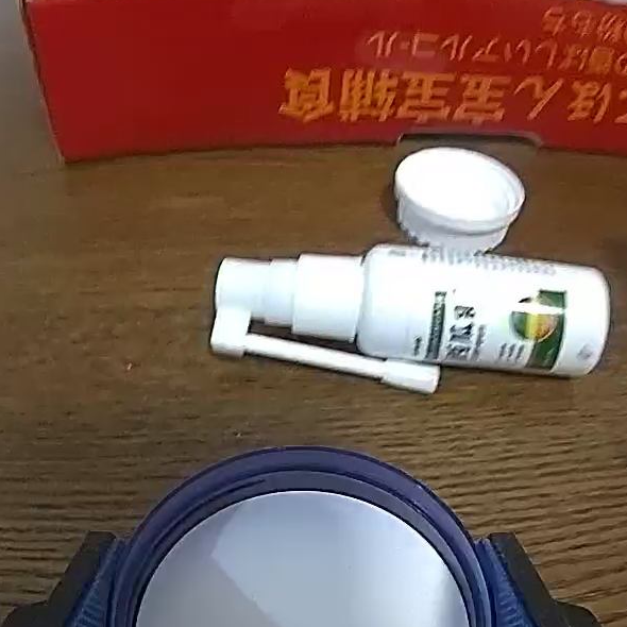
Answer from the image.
Question: If a horizontal line swept down the image from its top edge, which would it touch first, the white bottle at (447, 308) or the small white cap at (459, 198)?
Answer: The small white cap

Question: With pixel rows counted downward from the top edge, which has the smaller row number, the small white cap at (459, 198) or the white bottle at (447, 308)?
Answer: The small white cap

